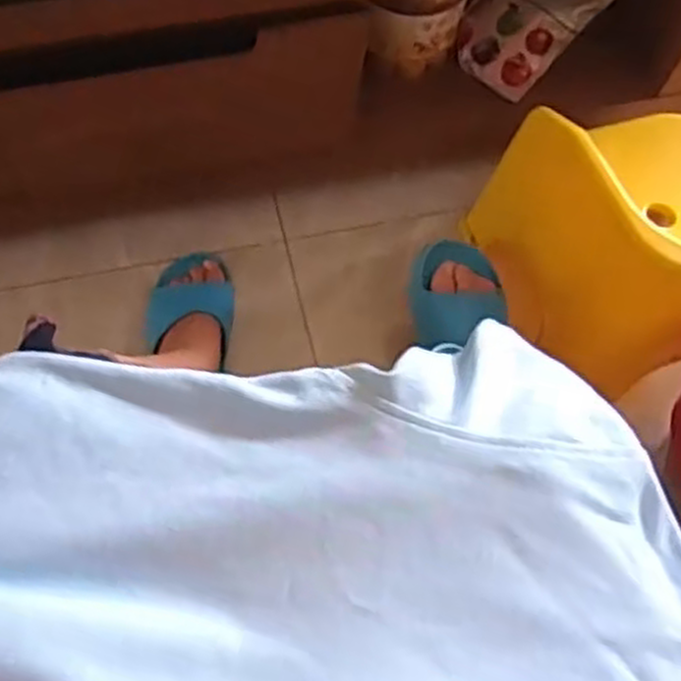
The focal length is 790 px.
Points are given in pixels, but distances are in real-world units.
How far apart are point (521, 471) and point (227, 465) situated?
5.90 inches

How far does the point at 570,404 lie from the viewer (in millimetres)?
454

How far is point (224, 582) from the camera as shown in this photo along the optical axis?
392mm

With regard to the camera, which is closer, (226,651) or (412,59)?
(226,651)

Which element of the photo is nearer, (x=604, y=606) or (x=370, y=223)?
(x=604, y=606)

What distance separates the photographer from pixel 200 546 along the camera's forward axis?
1.305ft

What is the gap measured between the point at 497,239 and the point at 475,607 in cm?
59.8

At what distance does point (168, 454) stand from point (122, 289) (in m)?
0.566

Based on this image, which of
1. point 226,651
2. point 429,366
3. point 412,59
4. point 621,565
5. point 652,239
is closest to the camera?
point 226,651

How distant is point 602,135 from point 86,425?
2.394ft

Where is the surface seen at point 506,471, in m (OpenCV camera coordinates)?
(0.083, 0.065, 0.419)

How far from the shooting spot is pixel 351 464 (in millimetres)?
418

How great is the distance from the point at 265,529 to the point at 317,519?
0.027 metres

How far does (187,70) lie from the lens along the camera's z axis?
77.9 cm

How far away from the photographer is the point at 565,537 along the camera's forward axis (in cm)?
40.7

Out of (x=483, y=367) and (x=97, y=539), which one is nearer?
(x=97, y=539)

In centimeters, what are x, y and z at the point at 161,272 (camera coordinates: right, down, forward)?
(-21.8, -8.2, 93.8)

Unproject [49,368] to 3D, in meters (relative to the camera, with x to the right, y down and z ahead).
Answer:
(-0.165, 0.016, 0.434)

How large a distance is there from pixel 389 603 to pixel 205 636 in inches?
3.42

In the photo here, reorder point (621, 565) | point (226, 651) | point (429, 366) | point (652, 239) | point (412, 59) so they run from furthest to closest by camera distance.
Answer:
point (412, 59) → point (652, 239) → point (429, 366) → point (621, 565) → point (226, 651)

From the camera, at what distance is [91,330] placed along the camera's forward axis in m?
0.940

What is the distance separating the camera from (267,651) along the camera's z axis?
0.375 meters

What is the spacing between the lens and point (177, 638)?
37.4cm
